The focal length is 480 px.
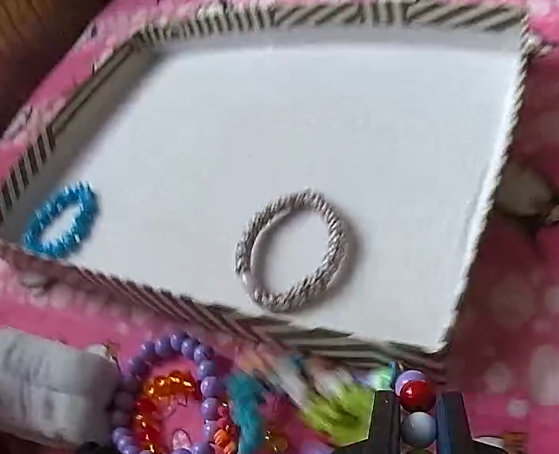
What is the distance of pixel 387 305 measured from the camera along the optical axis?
190mm

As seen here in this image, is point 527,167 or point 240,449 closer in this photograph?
point 240,449

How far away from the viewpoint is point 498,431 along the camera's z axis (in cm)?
14.5

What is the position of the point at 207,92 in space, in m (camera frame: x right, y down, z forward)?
(-0.056, -0.098, 0.342)

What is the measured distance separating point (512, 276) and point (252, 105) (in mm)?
200

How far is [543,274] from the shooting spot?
0.175 m

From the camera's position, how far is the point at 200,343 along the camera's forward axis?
207 millimetres

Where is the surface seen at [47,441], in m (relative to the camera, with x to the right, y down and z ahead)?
(-0.116, 0.094, 0.193)

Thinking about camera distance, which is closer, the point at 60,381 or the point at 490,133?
the point at 60,381

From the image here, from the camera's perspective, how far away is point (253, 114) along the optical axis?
0.303 metres

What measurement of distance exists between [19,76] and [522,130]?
2.160 feet

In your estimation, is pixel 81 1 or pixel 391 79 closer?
pixel 391 79

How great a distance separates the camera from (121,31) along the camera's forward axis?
0.477 meters

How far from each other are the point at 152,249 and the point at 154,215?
0.025 meters

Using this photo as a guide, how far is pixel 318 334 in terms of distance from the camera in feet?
0.515

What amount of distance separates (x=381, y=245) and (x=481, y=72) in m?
0.137

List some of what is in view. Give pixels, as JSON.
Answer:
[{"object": "silver bangle", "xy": [296, 251]}, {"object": "multicoloured bead bracelet", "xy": [416, 430]}, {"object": "blue bead bracelet", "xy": [62, 221]}, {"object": "purple bead bracelet", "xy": [170, 410]}, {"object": "white fluffy band", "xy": [37, 387]}, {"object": "striped tray", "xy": [185, 313]}]

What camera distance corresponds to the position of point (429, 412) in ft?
0.362
